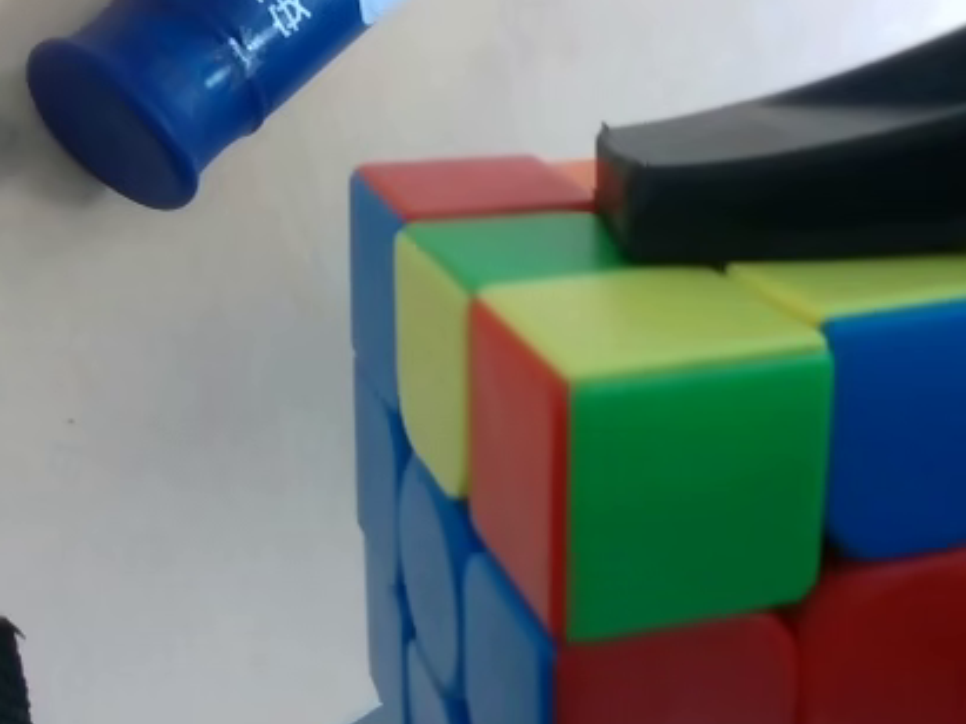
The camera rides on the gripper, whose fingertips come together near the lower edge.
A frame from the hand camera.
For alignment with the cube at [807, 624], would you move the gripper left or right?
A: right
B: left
A: right
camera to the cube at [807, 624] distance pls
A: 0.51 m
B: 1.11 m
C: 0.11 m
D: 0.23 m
C: 0.11 m
